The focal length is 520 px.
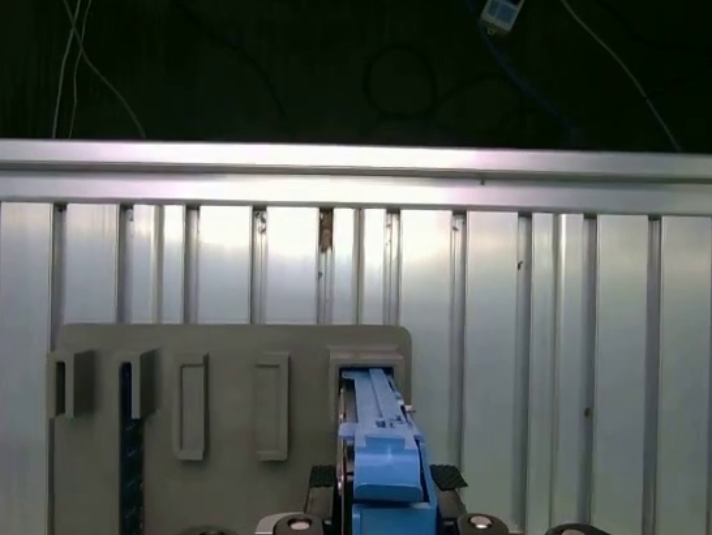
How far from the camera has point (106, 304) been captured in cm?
30.5

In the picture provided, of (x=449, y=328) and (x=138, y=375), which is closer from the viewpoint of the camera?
(x=138, y=375)

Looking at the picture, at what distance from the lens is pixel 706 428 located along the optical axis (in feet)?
1.02

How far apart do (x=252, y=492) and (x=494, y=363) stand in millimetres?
161

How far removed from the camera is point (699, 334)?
313 millimetres

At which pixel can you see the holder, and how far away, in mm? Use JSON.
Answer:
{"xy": [235, 403], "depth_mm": 294}

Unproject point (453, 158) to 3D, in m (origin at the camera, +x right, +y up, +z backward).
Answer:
(0.058, 0.065, -0.313)

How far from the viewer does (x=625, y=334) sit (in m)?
0.31

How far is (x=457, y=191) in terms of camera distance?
314mm

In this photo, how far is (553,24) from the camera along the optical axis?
1.15m

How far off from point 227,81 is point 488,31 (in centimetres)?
57.8

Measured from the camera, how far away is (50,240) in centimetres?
30.6

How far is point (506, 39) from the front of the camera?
1149 millimetres

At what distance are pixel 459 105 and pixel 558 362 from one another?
929 mm

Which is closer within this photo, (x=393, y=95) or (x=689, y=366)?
(x=689, y=366)

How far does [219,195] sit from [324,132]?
0.86m

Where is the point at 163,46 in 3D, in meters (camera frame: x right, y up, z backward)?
(-0.421, 0.483, -1.140)

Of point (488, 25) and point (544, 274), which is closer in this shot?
point (544, 274)
